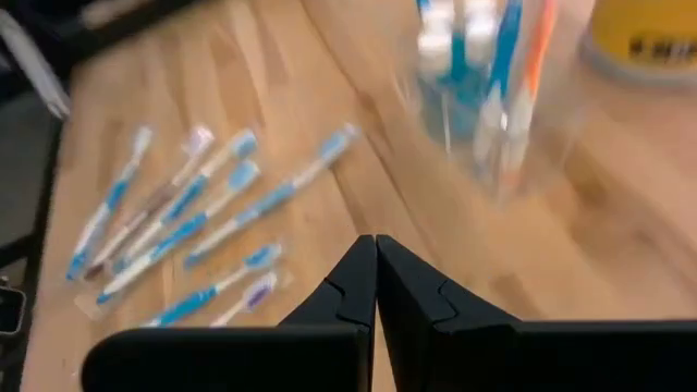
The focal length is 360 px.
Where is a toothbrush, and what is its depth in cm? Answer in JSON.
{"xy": [98, 222], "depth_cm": 36.2}
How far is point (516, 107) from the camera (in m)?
0.22
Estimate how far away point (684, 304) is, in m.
0.20
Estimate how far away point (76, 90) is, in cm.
52.9
